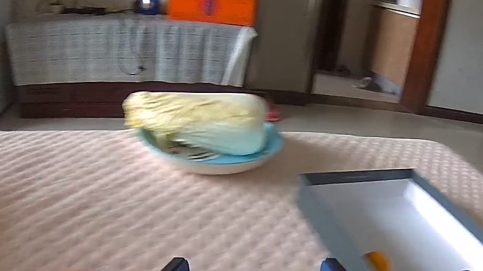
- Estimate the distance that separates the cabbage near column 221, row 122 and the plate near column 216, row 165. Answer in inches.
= 2.5
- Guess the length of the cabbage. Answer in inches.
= 7.6
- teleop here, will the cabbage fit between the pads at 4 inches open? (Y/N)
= Y
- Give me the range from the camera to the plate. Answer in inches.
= 17.8
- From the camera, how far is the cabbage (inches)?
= 18.9
